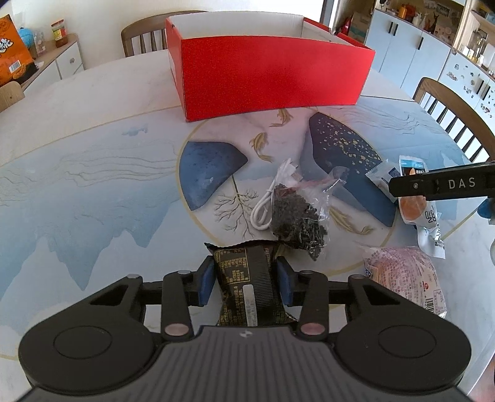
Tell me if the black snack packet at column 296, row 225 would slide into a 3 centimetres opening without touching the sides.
No.
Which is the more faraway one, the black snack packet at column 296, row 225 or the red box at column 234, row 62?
The red box.
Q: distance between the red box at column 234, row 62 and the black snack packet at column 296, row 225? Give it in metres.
0.186 metres.
